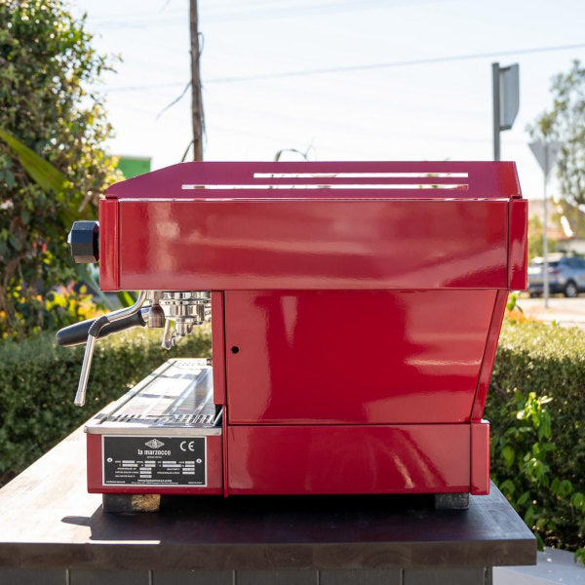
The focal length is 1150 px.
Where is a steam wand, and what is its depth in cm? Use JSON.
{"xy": [93, 342], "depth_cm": 150.0}
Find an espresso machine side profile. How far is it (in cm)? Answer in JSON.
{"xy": [307, 326], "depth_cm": 142.0}
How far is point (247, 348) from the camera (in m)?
1.428
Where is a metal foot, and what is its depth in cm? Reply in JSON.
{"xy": [131, 502], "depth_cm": 148.4}
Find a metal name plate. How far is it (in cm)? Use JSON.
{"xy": [154, 460], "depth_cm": 145.1}
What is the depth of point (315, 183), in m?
1.403
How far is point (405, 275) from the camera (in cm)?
138.1
